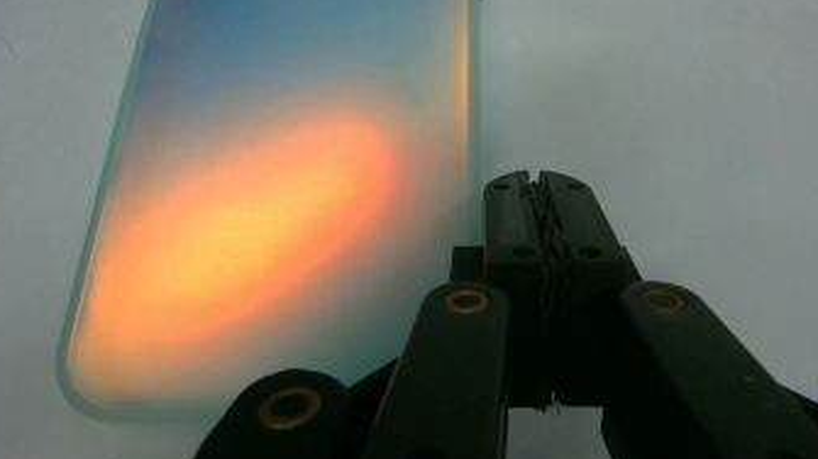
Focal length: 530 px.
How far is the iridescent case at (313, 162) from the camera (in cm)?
11.6
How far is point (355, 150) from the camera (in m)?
0.12
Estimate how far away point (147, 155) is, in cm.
11.7
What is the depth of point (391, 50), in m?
0.13
